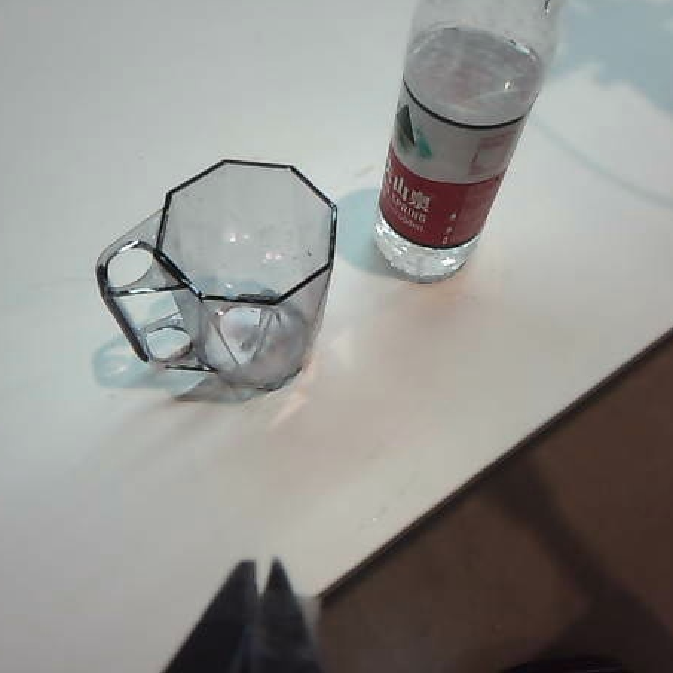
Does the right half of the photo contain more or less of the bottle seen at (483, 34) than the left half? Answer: More
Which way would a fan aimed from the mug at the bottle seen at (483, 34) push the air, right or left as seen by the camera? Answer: Right
